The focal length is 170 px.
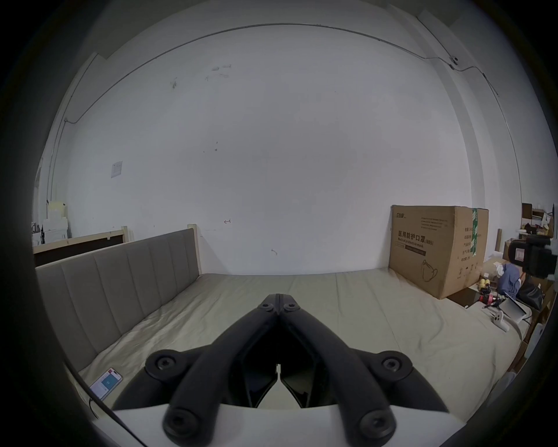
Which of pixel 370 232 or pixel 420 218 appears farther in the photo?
pixel 370 232

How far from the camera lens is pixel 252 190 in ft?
3.71

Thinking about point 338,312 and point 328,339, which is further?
point 338,312

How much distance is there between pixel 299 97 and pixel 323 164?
0.60 meters

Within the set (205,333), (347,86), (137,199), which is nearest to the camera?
(205,333)

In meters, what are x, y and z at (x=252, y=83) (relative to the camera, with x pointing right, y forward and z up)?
(-0.229, 1.041, 1.181)

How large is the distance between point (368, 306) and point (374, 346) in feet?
0.90

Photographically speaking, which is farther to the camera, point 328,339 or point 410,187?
point 410,187

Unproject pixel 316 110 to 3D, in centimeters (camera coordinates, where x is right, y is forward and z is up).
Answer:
(28.8, 105.0, 87.1)

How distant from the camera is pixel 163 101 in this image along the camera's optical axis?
1.07 meters

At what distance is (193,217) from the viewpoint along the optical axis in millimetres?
1159

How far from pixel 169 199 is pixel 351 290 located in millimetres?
1479

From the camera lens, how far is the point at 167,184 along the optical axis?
1141mm

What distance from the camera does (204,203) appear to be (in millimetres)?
1148

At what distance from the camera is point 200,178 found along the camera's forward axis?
113.2 cm

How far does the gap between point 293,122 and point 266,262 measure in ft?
3.47

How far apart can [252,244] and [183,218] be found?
0.59m

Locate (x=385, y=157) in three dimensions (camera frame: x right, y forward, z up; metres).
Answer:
(0.840, 1.062, 0.526)

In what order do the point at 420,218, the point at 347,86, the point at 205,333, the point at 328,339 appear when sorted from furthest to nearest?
the point at 347,86, the point at 420,218, the point at 205,333, the point at 328,339

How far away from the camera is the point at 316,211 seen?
1.13 metres

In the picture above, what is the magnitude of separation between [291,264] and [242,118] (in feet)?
3.82

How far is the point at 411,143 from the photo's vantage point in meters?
1.02

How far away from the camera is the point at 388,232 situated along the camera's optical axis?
1124 mm
